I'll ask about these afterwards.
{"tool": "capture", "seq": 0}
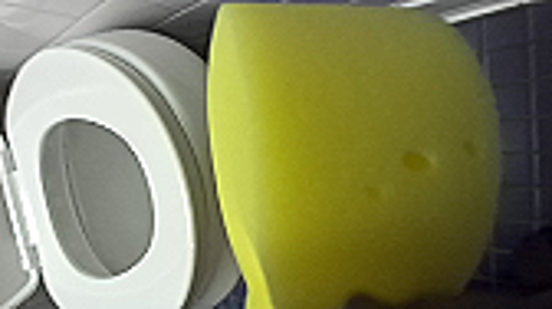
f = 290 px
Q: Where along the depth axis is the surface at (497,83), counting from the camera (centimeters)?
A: 43.8
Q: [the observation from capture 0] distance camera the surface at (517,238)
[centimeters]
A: 44.5
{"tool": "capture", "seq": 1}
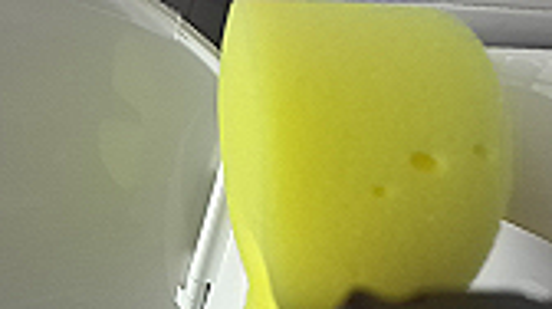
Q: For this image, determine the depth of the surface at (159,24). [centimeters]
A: 23.4
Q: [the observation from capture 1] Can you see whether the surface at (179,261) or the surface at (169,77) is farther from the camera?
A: surface at (179,261)
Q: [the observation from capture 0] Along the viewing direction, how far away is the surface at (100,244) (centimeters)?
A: 45.3
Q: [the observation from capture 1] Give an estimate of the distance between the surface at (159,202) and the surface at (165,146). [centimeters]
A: 5.8
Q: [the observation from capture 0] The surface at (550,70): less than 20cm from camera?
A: No.
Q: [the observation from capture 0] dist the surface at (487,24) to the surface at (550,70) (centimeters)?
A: 10.7
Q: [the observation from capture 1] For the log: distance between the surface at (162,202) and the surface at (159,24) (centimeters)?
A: 16.4
